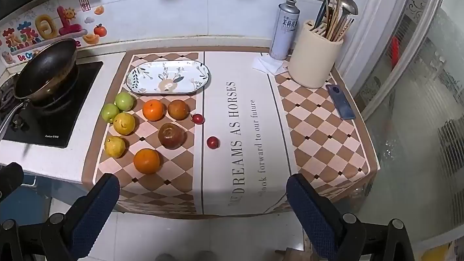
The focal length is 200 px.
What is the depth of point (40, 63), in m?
0.63
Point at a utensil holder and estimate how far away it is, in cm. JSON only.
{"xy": [313, 56], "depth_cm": 54.2}
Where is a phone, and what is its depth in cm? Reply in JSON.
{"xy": [340, 102], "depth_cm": 58.9}
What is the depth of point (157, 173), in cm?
48.3
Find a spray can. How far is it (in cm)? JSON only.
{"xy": [288, 15], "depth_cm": 56.8}
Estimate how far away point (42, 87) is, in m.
0.47
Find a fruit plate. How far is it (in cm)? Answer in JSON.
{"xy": [157, 77], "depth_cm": 67.3}
